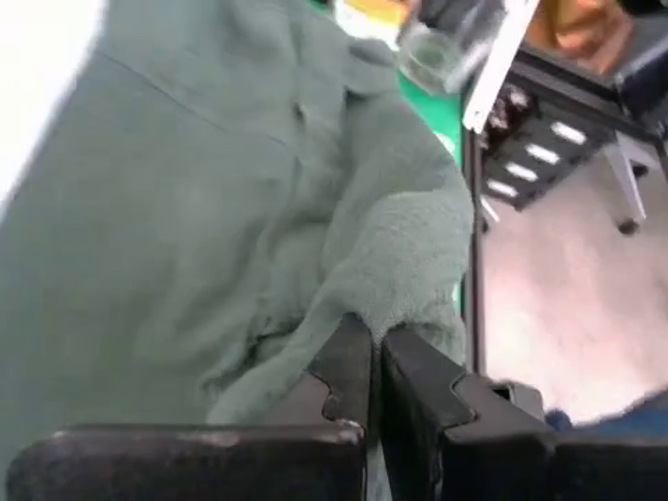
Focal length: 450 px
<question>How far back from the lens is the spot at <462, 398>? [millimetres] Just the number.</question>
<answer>65</answer>
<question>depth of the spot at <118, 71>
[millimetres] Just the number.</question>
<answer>265</answer>
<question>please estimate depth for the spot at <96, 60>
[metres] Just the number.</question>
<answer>0.263</answer>
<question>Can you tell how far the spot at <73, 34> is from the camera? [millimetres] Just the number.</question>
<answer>280</answer>
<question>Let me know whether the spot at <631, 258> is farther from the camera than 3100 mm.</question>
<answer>No.</answer>
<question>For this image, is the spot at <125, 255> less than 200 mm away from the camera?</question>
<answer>No.</answer>
